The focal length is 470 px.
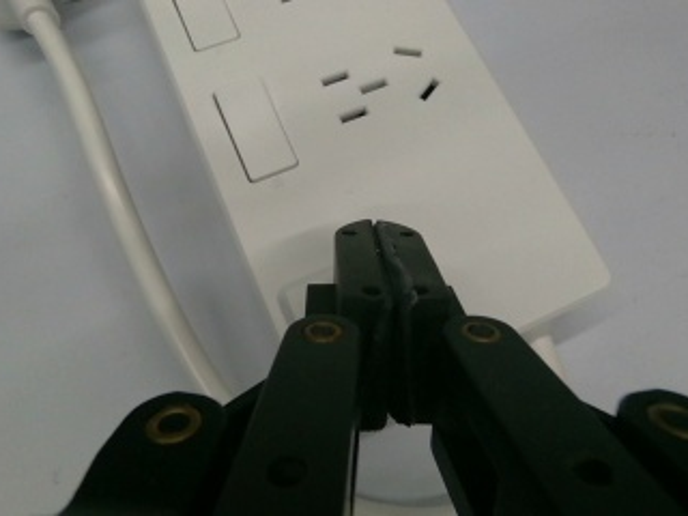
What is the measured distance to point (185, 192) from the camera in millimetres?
146

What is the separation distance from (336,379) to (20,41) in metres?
0.172

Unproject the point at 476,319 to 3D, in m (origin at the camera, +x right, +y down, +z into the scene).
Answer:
(0.022, 0.010, 0.079)

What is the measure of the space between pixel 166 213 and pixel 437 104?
8.7cm

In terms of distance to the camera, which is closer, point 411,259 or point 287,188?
point 411,259

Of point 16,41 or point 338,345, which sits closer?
point 338,345

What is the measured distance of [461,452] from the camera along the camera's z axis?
0.073 meters

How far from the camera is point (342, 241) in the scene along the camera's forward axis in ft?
0.310

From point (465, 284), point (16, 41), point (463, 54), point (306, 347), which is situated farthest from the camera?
point (16, 41)

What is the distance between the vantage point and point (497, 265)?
0.119 m

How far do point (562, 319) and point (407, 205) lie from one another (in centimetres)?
6.2

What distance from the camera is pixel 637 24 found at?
176 mm

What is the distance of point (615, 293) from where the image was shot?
0.145 m

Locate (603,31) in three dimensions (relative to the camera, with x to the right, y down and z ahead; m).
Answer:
(0.097, -0.085, 0.175)

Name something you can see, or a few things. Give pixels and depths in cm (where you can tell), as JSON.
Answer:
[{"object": "power strip", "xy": [446, 170], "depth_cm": 12.6}, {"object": "white cable", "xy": [102, 183]}, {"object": "rocker switch", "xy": [252, 134], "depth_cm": 12.5}]

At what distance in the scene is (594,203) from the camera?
0.504 ft

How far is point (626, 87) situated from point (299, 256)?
0.138 meters

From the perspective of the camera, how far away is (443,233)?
121 millimetres
